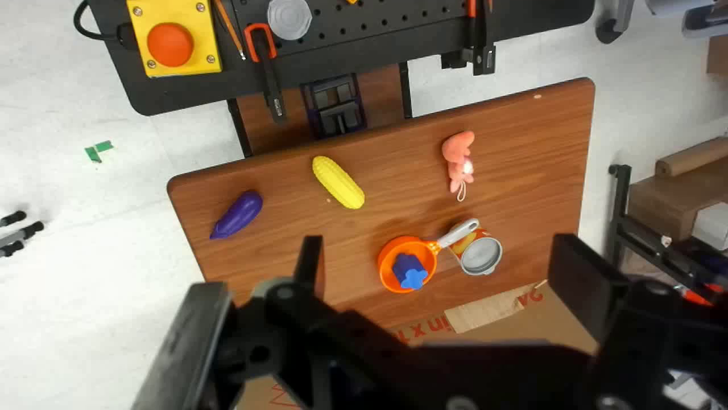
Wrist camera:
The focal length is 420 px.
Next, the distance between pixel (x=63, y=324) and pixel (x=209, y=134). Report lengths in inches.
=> 31.9
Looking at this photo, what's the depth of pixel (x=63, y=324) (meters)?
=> 1.360
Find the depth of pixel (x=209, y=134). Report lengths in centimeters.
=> 120.4
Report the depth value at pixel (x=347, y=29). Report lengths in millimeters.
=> 483
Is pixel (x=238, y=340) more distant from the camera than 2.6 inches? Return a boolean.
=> true
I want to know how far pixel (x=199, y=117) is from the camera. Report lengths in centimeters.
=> 117.5
